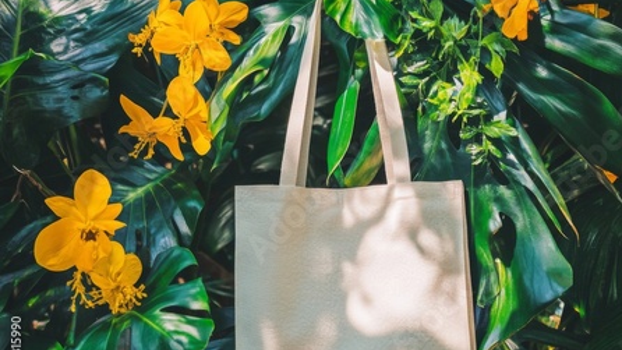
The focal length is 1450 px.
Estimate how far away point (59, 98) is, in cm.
234.9
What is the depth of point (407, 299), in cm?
212.8
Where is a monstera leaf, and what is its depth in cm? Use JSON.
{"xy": [261, 55], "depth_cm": 225.6}
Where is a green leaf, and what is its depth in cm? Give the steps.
Pixel: (513, 260)
Edges: (505, 186), (520, 328)
Size in pixels = sqrt((520 - 505)^2 + (328 - 186)^2) = 143 px
Physical size: about 21.5 cm
Depth = focal length * physical size / size in pixels = 1450 * 21.5 / 143 = 218.0 cm
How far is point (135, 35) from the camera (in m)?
2.36
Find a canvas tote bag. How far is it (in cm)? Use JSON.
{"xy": [352, 286], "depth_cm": 214.4}
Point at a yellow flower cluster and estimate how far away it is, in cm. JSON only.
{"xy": [193, 62], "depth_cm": 225.8}
